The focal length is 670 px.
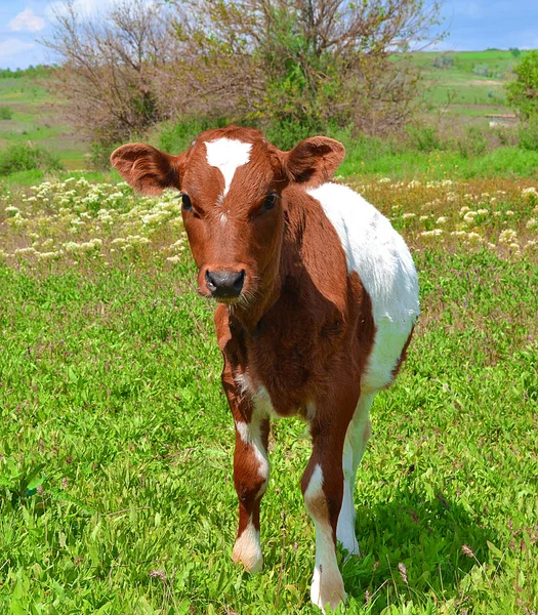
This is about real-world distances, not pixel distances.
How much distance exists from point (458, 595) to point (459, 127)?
25262 mm

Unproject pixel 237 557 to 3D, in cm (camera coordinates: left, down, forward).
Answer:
(16, 126, 338)

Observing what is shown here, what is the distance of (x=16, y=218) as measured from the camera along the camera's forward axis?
35.7 feet

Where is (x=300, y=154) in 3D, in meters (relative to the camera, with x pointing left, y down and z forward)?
(-0.15, -0.72, 3.15)

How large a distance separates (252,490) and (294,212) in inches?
56.4

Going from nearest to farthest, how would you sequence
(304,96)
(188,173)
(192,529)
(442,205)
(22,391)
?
(188,173) < (192,529) < (22,391) < (442,205) < (304,96)

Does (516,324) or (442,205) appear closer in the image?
(516,324)

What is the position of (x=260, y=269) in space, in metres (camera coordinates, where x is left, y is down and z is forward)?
(0.04, -0.17, 2.91)

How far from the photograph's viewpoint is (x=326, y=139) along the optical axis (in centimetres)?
312

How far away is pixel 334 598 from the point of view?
316cm

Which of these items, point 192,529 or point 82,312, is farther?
point 82,312

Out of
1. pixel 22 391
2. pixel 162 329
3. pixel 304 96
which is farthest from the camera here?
pixel 304 96

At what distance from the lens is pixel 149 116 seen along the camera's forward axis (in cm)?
3506

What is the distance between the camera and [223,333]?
3352mm

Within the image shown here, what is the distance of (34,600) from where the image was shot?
2.58 m

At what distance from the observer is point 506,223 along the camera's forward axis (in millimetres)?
10125

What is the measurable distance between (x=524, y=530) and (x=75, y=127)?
36108 mm

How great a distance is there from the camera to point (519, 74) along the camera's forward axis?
3984cm

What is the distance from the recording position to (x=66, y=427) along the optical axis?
4883mm

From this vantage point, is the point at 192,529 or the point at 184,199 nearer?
the point at 184,199

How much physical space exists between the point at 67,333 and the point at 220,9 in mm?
23401

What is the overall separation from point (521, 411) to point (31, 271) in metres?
6.62

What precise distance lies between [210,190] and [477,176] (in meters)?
14.4
